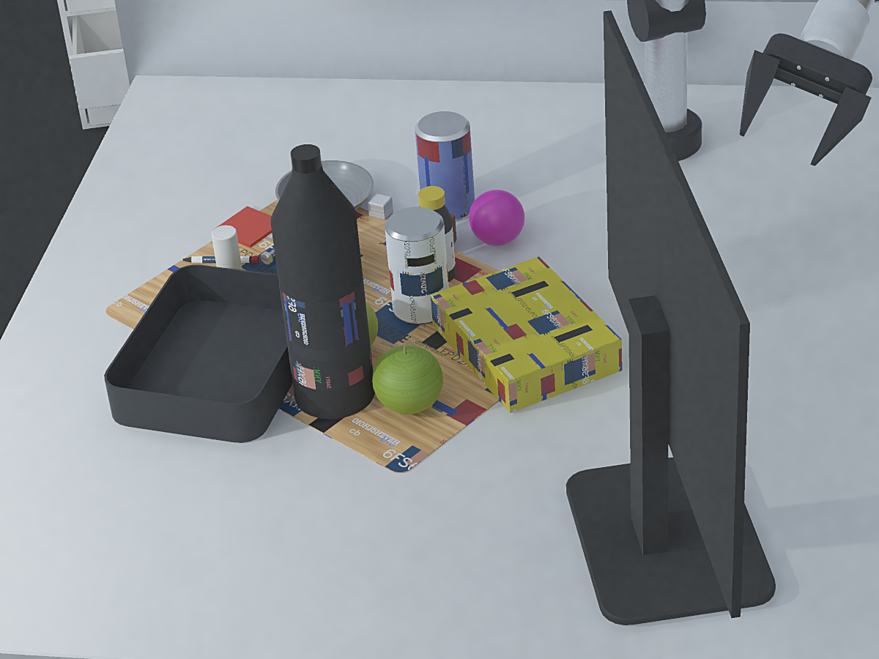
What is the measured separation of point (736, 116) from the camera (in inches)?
104.07

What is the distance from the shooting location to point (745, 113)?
7.452ft

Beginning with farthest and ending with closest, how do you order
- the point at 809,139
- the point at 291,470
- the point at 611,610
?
1. the point at 809,139
2. the point at 291,470
3. the point at 611,610

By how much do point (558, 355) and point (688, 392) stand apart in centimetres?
41.4

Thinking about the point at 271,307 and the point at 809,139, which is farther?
the point at 809,139

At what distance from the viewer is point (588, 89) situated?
2722mm

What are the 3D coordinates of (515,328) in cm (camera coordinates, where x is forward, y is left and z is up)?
(223.8, -8.3, 0.1)

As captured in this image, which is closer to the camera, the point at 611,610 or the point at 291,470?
the point at 611,610

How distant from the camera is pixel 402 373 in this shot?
2.16 metres

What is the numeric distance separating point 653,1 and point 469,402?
1.868 ft

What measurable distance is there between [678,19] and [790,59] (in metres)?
0.20

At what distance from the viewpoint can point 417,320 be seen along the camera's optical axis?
7.616ft

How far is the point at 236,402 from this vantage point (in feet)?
7.33

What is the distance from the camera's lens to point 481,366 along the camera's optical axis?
2.22m

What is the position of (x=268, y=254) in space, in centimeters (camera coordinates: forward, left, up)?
(243.6, 20.3, 8.9)

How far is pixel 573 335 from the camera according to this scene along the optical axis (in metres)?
2.22

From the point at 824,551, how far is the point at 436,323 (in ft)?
1.77
